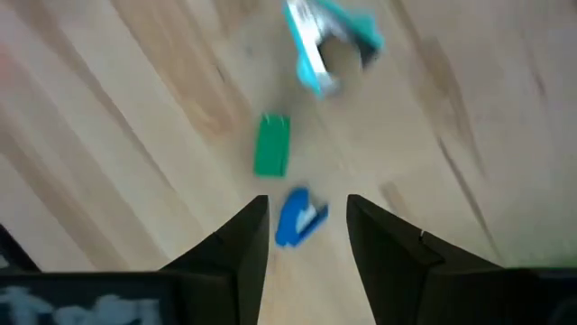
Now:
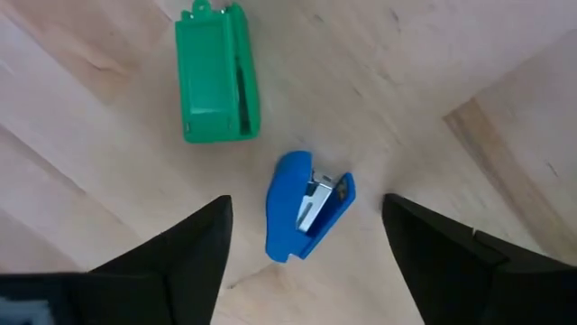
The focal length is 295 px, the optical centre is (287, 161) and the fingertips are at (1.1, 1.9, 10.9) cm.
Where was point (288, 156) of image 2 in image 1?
[296, 192]
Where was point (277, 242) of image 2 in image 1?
[283, 234]
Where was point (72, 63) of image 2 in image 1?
[195, 118]
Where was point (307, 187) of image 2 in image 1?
[303, 206]
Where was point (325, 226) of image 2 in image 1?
[309, 232]
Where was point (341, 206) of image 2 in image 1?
[319, 222]
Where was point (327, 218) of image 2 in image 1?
[311, 228]
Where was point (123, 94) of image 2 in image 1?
[218, 140]
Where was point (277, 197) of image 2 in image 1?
[286, 211]
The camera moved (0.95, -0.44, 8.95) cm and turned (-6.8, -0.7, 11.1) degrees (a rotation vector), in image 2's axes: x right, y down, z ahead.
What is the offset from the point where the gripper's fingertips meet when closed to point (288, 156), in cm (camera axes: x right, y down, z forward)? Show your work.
Match in image 1: (296, 192)
Lens distortion: small
Without the rotation = (296, 192) rotated by (6.8, 0.7, -11.1) degrees = (302, 154)
Parallax in x = 302 − 288 = 14 px
Pixels from centre = 302 − 287 = 15 px
Depth = (focal length × move right − pixels from centre × move ahead) / parallax = (295 × 0.95 − 15 × 8.95) / 14 = (280.25 − 134.25) / 14 = 146 / 14 = 10.4 cm
Right of the camera = (x − centre x) × depth / focal length = (288 − 287) × 10.4 / 295 = 0.0 cm
Down from the camera = (y − centre y) × depth / focal length = (156 − 161) × 10.4 / 295 = -0.2 cm
From the fingertips = (right, down, depth) − fingertips = (0.0, -0.2, 10.4) − (1.1, 1.9, 10.9) = (-1.1, -2.1, -0.5) cm
Would the fingertips close on that exact spot? no
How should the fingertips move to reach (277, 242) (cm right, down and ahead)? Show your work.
Match in image 1: (283, 234)
Lens distortion: small
Without the rotation = (283, 234) rotated by (6.8, 0.7, -11.1) degrees = (297, 197)
Parallax in y = 197 − 242 = -45 px
Pixels from centre = 197 − 161 = 36 px
Depth = (focal length × move down − pixels from centre × move ahead) / parallax = (295 × (-0.44) − 36 × 8.95) / (-45) = (-129.8 − 322.2) / (-45) = -452 / (-45) = 10.0 cm
Right of the camera = (x − centre x) × depth / focal length = (277 − 287) × 10.0 / 295 = -0.3 cm
Down from the camera = (y − centre y) × depth / focal length = (242 − 161) × 10.0 / 295 = 2.7 cm
From the fingertips = (right, down, depth) − fingertips = (-0.3, 2.7, 10.0) − (1.1, 1.9, 10.9) = (-1.4, 0.8, -0.9) cm
Would the fingertips close on that exact spot? yes
